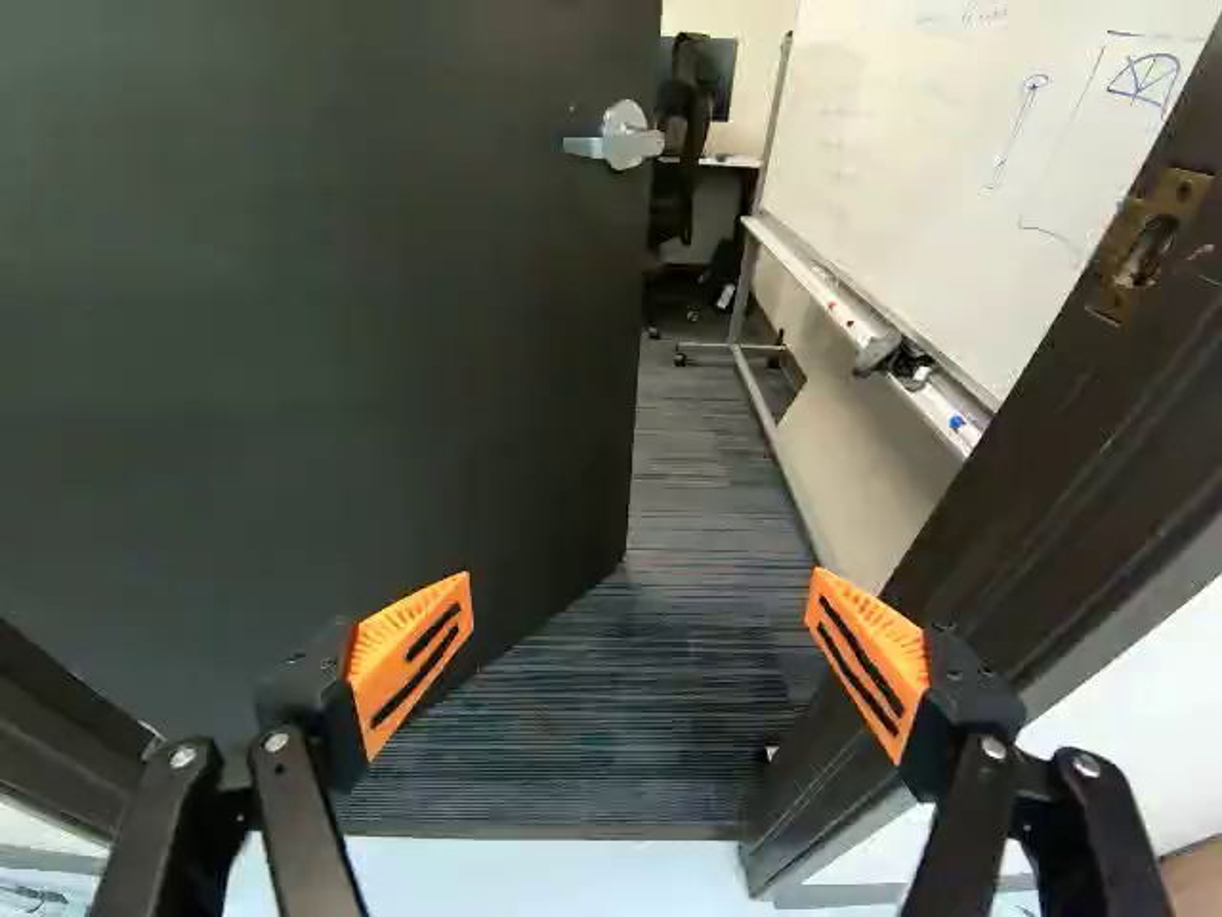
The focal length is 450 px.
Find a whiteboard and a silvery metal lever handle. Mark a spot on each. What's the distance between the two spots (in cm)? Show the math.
Whiteboard: pixel (961, 148), depth ≈ 76.3 cm
Silvery metal lever handle: pixel (625, 144), depth ≈ 58.2 cm
Gap in the image plane ≈ 59.1 cm
Depth gap = 76.3 − 58.2 = 18.1 cm
Total distance = √(gap in the image plane² + depth gap²) = √(59.1² + 18.1²) = 61.8 cm
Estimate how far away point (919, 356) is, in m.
0.873
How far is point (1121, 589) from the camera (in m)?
0.236
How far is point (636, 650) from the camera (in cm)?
113.1
